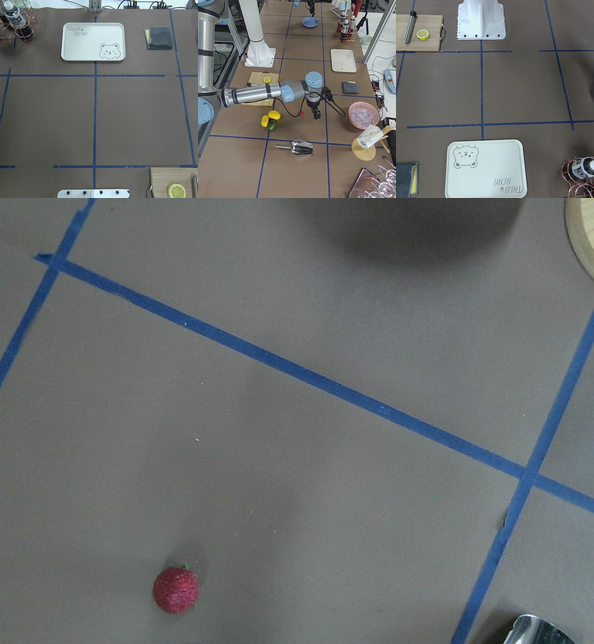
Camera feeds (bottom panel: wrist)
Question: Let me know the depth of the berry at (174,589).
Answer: It's about 11.5in away.

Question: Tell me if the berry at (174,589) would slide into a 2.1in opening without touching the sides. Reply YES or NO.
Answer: YES

